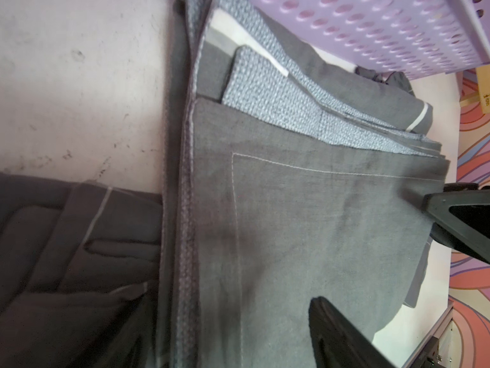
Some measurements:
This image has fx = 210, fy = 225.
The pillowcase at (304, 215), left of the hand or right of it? right
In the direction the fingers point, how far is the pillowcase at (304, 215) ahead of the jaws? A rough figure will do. 0.04 metres
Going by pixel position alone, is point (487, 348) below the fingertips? yes
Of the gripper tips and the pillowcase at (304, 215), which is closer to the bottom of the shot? the gripper tips
